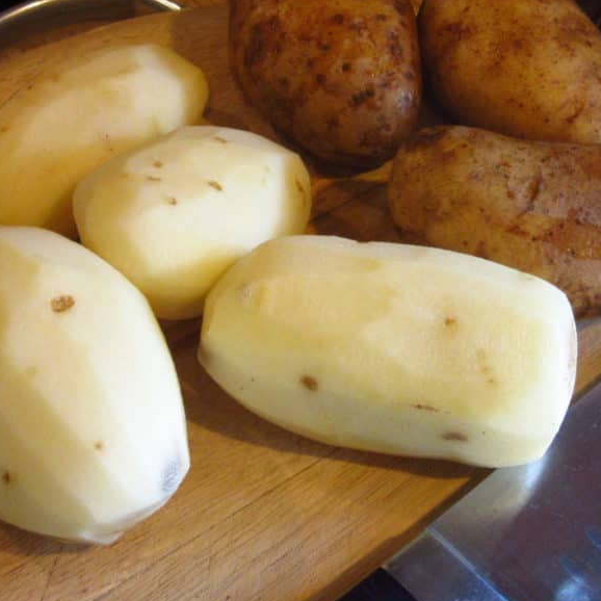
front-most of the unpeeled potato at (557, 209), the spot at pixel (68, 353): spot at pixel (68, 353)
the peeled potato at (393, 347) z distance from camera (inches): 15.3
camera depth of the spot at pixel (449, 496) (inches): 16.3
